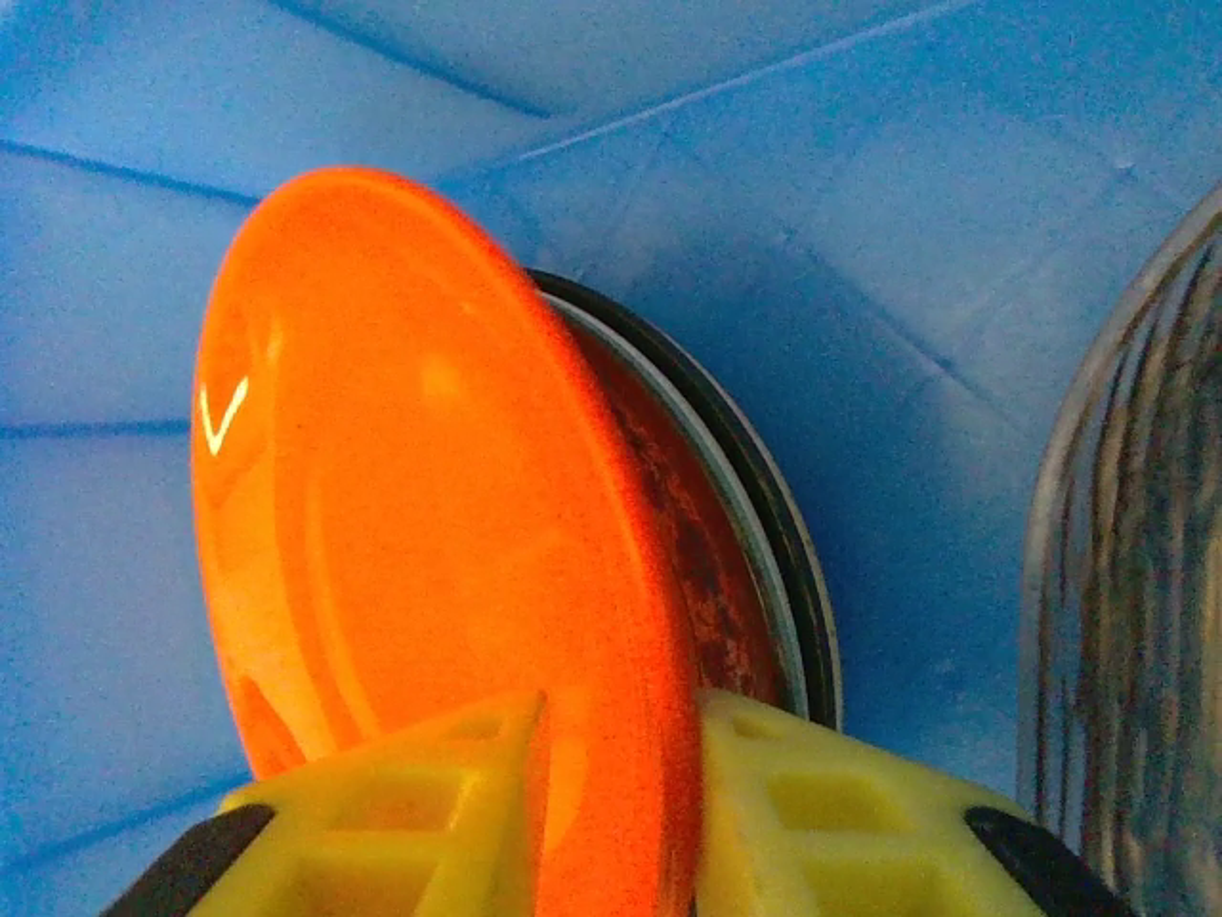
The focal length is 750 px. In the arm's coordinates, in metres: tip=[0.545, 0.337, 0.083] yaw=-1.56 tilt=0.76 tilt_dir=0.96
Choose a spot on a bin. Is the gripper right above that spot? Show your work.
Bin: pixel (764, 115)
Spot straight below the gripper: (796, 631)
Gap right in the image ≈ -0.006 m
Gap up in the image ≈ 0.092 m
Image right, in the arm's axes = (cos(yaw), sin(yaw)) = (cos(-1.56), sin(-1.56)) = (0.011, -1.000)
Image up, in the arm's axes = (-sin(yaw), cos(yaw)) = (1.000, 0.011)
Move = gap right * image right + gap up * image up = -0.006 * (0.011, -1.000) + 0.092 * (1.000, 0.011) = (0.092, 0.007) m
Target = tip + move = (0.545, 0.337) + (0.092, 0.007) = (0.637, 0.344) m
Distance to move = sqrt(0.092^2 + 0.007^2) = 0.092 m
Lined up (within 0.02 m)? 0.092 >= 0.02, so no
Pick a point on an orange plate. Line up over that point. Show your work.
Orange plate: pixel (403, 516)
Spot straight below the gripper: (796, 631)
Gap right in the image ≈ -0.063 m
Gap up in the image ≈ 0.020 m
Image right, in the arm's axes = (cos(yaw), sin(yaw)) = (cos(-1.56), sin(-1.56)) = (0.011, -1.000)
Image up, in the arm's axes = (-sin(yaw), cos(yaw)) = (1.000, 0.011)
Move = gap right * image right + gap up * image up = -0.063 * (0.011, -1.000) + 0.020 * (1.000, 0.011) = (0.019, 0.063) m
Target = tip + move = (0.545, 0.337) + (0.019, 0.063) = (0.564, 0.400) m
Distance to move = sqrt(0.019^2 + 0.063^2) = 0.066 m
Already lined up (within 0.02 m)? 0.066 >= 0.02, so no
